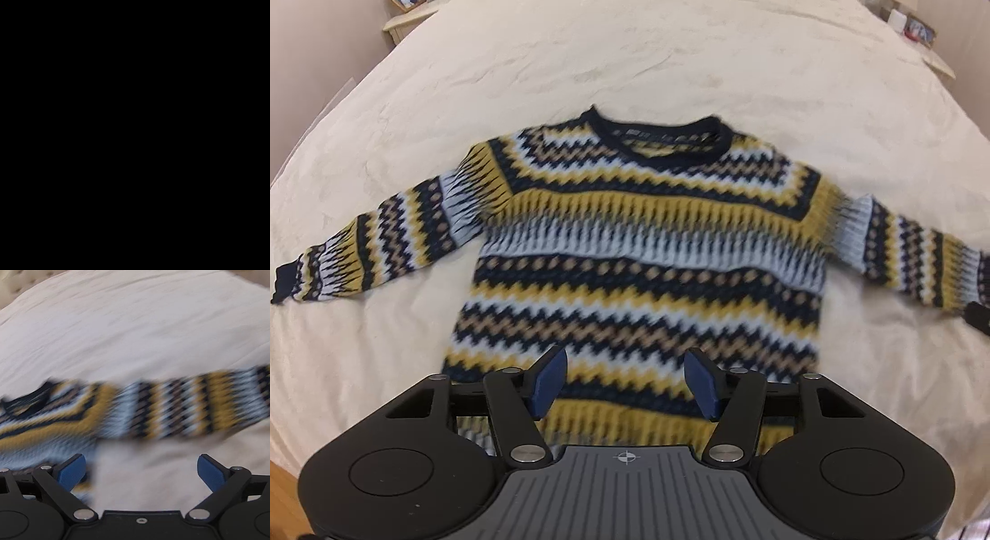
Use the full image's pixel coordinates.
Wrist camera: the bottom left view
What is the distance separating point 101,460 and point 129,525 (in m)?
0.249

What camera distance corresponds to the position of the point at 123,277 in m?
0.856

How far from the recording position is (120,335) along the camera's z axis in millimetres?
505

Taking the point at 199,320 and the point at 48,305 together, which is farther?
the point at 48,305

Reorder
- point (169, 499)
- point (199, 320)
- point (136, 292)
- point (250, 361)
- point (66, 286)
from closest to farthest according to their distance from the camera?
point (169, 499), point (250, 361), point (199, 320), point (136, 292), point (66, 286)

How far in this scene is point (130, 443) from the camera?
0.968ft

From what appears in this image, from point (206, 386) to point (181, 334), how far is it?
0.622ft

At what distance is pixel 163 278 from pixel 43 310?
620 mm

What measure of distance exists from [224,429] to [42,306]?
1074 millimetres

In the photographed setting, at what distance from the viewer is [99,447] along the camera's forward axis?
0.991 ft

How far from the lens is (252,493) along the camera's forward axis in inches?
2.83

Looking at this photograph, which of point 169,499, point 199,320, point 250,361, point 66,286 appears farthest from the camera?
point 66,286

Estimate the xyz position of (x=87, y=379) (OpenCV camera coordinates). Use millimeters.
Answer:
(-103, -56, 417)

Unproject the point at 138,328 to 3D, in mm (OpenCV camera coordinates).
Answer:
(9, -211, 510)

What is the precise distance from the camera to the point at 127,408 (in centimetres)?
33.3

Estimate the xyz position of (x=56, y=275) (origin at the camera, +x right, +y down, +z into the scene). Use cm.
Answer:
(-61.7, -100.3, 117.9)

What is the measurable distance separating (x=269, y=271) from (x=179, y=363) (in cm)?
164.6

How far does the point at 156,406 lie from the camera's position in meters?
0.323

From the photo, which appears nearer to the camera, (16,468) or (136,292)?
(16,468)

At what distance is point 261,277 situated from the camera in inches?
47.25

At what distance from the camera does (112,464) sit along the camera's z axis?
0.282 m

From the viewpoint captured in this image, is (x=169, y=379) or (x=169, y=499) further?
(x=169, y=379)

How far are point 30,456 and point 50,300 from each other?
955mm
